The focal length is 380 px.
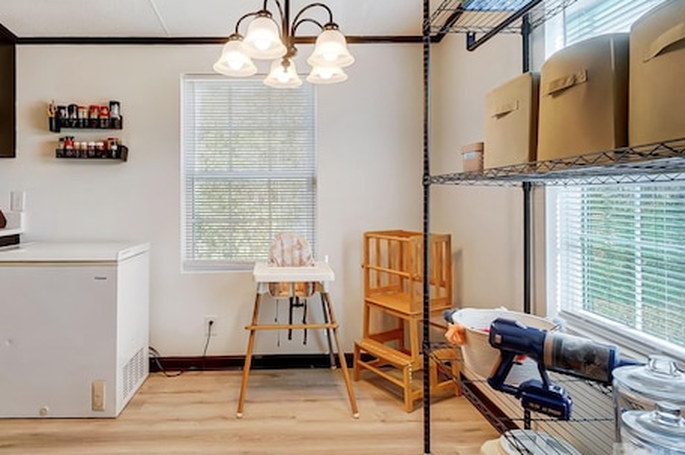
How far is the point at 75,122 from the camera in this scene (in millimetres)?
2222

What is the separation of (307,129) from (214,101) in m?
0.68

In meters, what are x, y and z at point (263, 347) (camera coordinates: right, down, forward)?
(-0.57, 0.83, 2.61)

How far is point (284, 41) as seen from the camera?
1.48m

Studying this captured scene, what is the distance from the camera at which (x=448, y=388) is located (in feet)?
7.89

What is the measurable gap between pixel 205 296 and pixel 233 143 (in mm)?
1080

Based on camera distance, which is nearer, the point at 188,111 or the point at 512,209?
the point at 512,209

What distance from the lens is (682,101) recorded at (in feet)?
2.86

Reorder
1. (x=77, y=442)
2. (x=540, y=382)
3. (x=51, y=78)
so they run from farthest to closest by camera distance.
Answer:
(x=51, y=78) > (x=77, y=442) > (x=540, y=382)

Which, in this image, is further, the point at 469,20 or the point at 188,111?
the point at 188,111

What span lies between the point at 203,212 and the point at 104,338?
1023mm

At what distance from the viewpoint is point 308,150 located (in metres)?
2.66

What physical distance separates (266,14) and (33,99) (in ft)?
6.72

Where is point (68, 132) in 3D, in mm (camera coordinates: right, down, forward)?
(-1850, -637, 2296)

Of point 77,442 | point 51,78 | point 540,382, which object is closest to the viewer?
point 540,382

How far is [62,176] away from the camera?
91.2 inches

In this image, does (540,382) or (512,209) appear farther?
(512,209)

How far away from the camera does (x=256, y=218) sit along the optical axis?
2.64 metres

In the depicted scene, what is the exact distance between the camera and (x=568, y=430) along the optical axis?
1681mm

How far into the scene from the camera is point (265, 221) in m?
2.65

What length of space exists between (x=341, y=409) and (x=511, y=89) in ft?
5.74

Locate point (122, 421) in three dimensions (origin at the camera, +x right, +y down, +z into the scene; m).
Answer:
(-1.16, 1.01, 1.89)

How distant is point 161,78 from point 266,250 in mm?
1379
